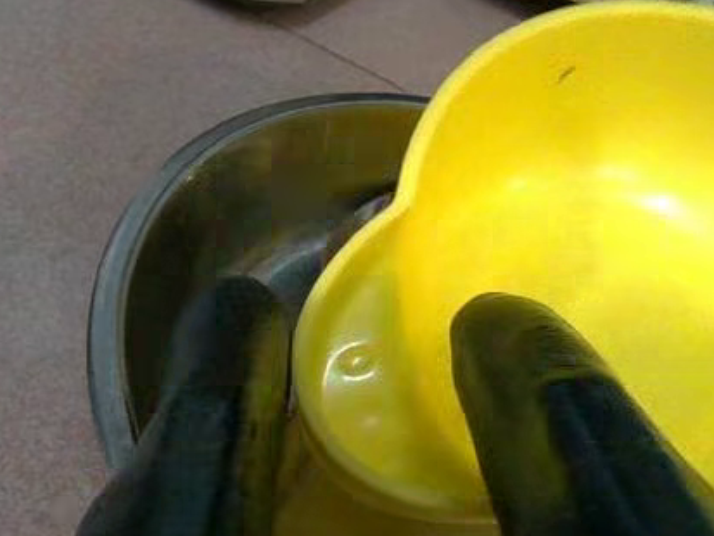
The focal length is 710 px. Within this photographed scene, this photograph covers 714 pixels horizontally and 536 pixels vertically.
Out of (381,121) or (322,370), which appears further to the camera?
(381,121)

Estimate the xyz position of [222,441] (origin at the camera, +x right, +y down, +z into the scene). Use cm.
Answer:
(-1.3, 1.7, 6.5)

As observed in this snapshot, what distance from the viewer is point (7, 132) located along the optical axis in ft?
0.602

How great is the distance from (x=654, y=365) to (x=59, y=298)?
0.427ft

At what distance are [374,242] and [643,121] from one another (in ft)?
0.249

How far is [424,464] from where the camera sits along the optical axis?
11.4cm

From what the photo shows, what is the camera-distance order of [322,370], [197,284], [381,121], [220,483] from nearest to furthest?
[220,483]
[322,370]
[197,284]
[381,121]

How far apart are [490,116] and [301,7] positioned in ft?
0.502

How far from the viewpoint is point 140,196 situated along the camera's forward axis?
13.9 centimetres

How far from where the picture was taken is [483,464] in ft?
0.286

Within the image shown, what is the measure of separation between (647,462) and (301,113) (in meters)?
0.128

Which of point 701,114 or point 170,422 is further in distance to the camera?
point 701,114

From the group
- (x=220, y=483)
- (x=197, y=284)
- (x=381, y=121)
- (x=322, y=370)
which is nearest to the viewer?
(x=220, y=483)

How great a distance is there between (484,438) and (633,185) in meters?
0.098

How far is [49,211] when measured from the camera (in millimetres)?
170

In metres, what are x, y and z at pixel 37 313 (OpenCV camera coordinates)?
(-0.070, 0.010, 0.149)

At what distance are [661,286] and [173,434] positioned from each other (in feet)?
0.409

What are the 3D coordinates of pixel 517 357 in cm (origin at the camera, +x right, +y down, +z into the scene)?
(2.0, 1.1, 8.6)

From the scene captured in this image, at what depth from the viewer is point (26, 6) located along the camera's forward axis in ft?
0.734

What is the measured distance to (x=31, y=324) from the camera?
0.147m

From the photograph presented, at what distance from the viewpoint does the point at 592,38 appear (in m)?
0.146

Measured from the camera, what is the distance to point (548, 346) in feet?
0.279

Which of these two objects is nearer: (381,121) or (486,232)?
(486,232)
